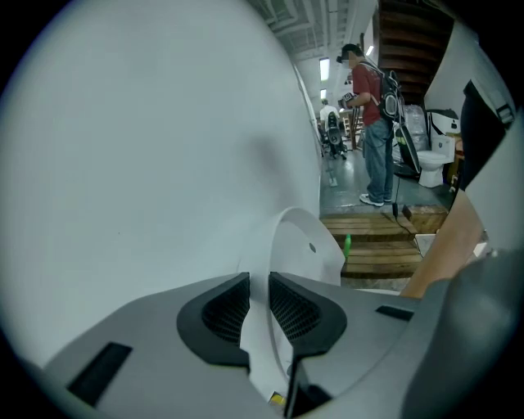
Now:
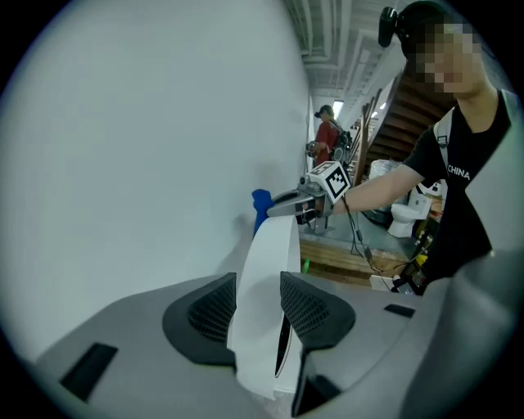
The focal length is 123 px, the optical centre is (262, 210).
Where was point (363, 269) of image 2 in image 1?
[407, 230]
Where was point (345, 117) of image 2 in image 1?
[335, 74]
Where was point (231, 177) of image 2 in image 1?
[251, 169]
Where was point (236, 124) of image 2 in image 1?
[234, 103]
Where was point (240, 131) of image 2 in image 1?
[242, 110]
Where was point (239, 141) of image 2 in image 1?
[245, 122]
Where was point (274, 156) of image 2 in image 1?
[286, 132]
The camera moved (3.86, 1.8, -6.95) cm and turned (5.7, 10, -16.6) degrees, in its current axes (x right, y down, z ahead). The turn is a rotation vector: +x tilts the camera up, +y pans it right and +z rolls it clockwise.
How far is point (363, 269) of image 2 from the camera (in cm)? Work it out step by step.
Match in image 1: (407, 230)
Lens distortion: too large to triangulate
Estimated depth ≈ 101.4 cm
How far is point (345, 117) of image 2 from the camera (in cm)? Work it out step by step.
Match in image 1: (335, 74)
Lens distortion: too large to triangulate
Estimated depth ≈ 292.1 cm
